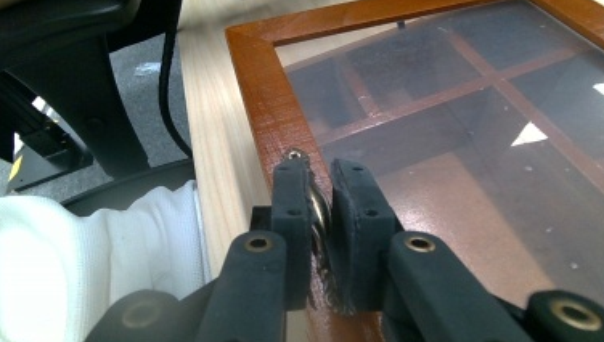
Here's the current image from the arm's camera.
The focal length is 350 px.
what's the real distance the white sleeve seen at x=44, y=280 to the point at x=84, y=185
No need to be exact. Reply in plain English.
It comes to 48 inches.

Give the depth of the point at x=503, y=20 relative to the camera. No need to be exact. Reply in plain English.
The point at x=503, y=20 sits about 9 inches away.

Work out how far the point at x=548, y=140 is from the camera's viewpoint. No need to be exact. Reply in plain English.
7 inches, roughly.

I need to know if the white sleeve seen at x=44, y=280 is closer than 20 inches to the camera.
Yes

